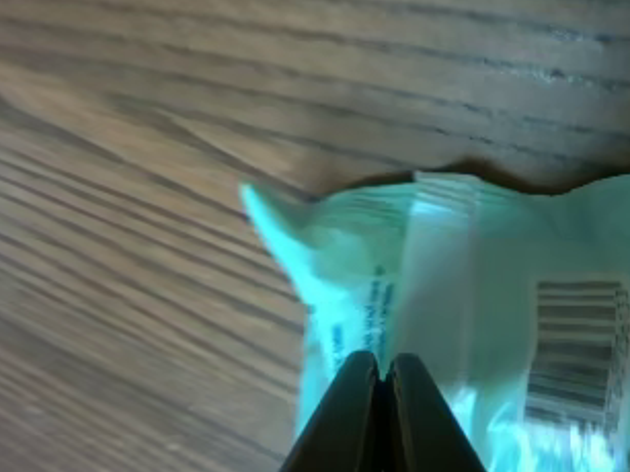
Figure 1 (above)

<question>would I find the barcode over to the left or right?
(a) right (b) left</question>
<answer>(a) right</answer>
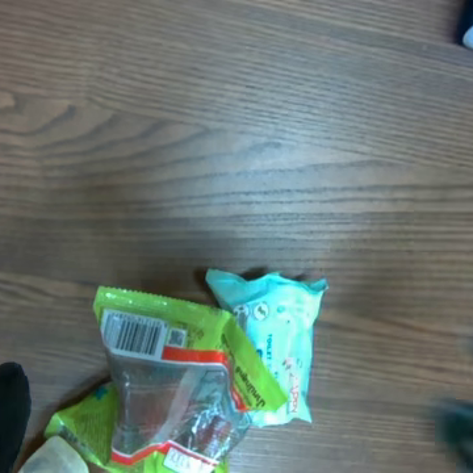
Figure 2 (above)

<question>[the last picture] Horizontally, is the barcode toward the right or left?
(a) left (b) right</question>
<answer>(a) left</answer>
